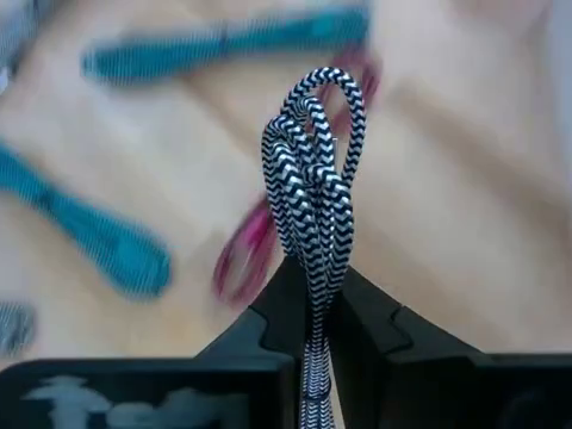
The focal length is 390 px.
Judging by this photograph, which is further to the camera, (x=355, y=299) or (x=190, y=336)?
(x=190, y=336)

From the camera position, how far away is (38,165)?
0.794 ft

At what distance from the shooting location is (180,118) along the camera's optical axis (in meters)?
0.23

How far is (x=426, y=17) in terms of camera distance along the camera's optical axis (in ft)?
0.69

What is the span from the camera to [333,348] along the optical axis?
0.307 ft

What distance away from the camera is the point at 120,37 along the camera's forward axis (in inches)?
9.56

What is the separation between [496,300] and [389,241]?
58 mm

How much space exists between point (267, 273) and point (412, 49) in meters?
0.14

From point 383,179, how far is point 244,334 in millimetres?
155

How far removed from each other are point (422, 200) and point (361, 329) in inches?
5.59

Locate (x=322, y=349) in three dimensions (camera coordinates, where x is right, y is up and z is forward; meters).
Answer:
(0.009, -0.033, 0.095)

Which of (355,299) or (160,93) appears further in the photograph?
(160,93)

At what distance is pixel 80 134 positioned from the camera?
0.24m

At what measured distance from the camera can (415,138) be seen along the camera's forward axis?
20.3 cm

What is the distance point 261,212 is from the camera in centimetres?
21.2

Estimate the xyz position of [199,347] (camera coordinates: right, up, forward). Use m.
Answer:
(-0.047, -0.072, 0.210)

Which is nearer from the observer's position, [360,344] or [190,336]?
[360,344]
